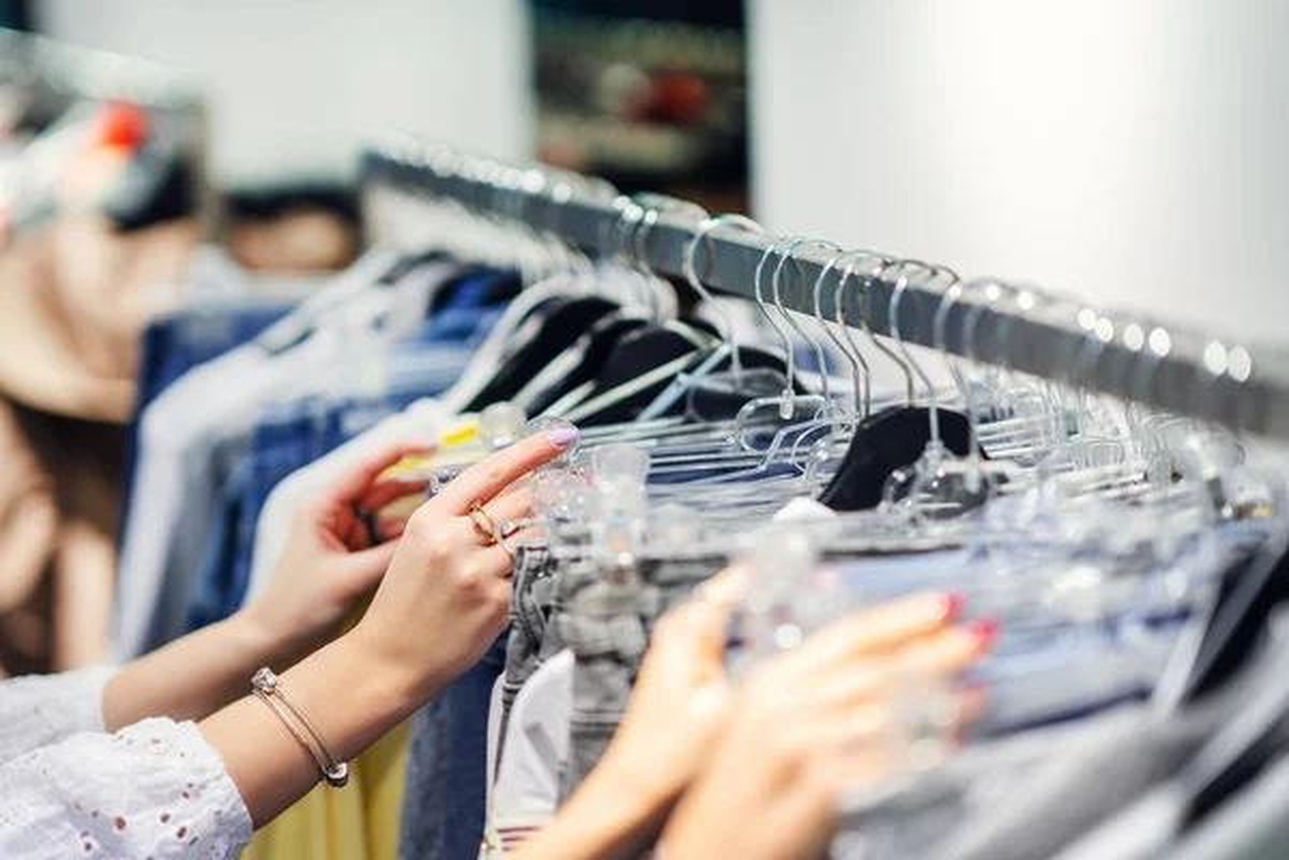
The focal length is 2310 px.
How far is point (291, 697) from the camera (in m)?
1.89
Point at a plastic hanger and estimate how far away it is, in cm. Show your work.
Pixel: (890, 433)
Edges: (869, 508), (927, 267)
Size in pixels = √((927 - 869)² + (508 - 267)²) = 248 px
Real size ≈ 19.0 cm
Depth = focal length × real size / size in pixels = 2310 × 19.0 / 248 = 177.0 cm
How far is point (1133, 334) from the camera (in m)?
1.57
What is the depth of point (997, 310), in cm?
169.4
